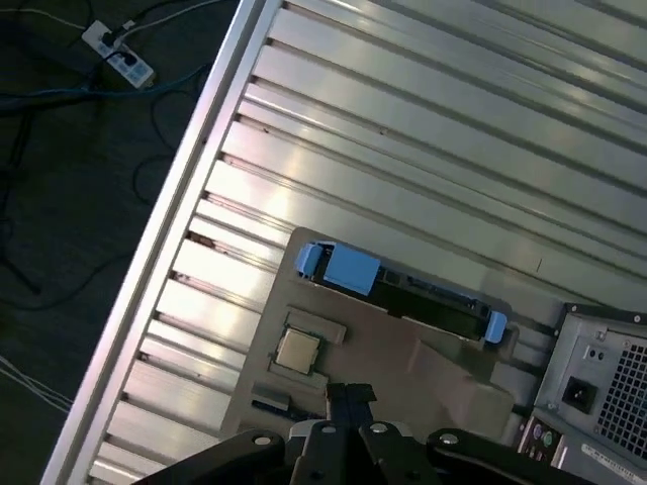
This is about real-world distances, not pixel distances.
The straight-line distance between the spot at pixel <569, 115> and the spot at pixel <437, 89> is 5 in.
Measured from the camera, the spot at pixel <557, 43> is 15 in away.
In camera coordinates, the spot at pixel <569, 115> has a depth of 15 in.
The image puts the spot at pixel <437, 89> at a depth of 15 in.
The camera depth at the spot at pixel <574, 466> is 12 in.
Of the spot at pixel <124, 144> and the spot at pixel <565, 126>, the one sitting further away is the spot at pixel <124, 144>.
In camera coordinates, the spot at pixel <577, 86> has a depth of 15 in.
